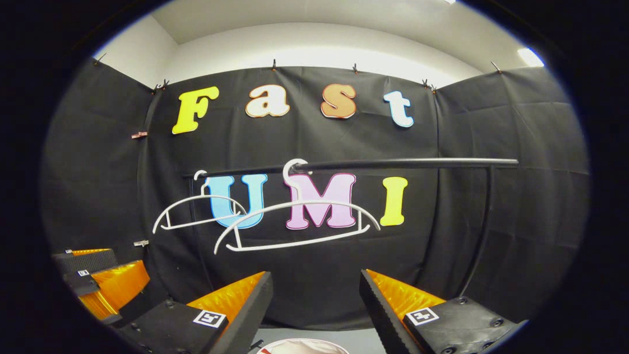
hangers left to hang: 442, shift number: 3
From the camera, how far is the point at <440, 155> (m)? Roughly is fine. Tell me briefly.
About 1.06 m from the camera.
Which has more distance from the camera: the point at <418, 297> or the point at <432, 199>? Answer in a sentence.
It would be the point at <432, 199>.
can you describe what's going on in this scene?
two clothes hangers are hanging from a rail in front of a dark cloth backdrop. big colourful letters on the cloth spell out "fast umi". a gripper's fingers poke in from the bottom of the view.
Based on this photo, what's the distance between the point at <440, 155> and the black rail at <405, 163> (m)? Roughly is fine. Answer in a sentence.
That's roughly 1.07 m.
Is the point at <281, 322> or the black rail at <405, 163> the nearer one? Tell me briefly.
The black rail at <405, 163>, I think.
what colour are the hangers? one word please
white
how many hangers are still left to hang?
442 hangers
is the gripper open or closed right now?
it's open
